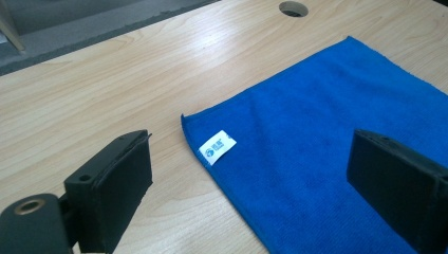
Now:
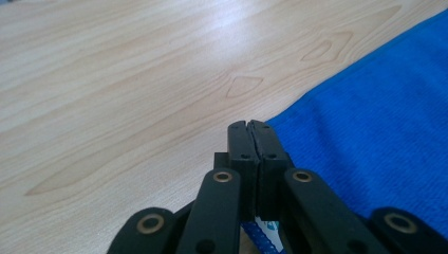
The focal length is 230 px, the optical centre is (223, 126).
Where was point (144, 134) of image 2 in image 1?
hidden
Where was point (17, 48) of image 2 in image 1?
[47, 98]
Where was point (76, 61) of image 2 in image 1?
[90, 107]
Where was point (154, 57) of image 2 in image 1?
[144, 102]
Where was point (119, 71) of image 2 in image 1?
[121, 112]
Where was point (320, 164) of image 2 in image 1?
[253, 169]
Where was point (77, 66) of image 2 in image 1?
[91, 110]
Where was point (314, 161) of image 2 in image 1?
[249, 168]
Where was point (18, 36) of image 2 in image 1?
[47, 89]
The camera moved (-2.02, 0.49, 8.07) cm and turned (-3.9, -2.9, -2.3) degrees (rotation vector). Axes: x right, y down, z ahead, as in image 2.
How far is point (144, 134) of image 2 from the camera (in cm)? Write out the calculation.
Match in image 1: hidden, so can't triangulate
Estimated depth ≈ 14.1 cm
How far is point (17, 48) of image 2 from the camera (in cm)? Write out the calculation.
Match in image 1: (47, 98)
Lens distortion: small
Corrected for the turn = (47, 98) rotated by (3.9, 2.9, 2.3) degrees = (64, 77)
Disparity in x = 64 - 17 = 47 px
Pixels from centre = 64 - 223 = -159 px
Depth = (focal length × move right - pixels from centre × move ahead) / disparity = (230 × (-2.02) - (-159) × 8.07) / 47 = (-464.6 - (-1283.13)) / 47 = 818.53 / 47 = 17.4 cm
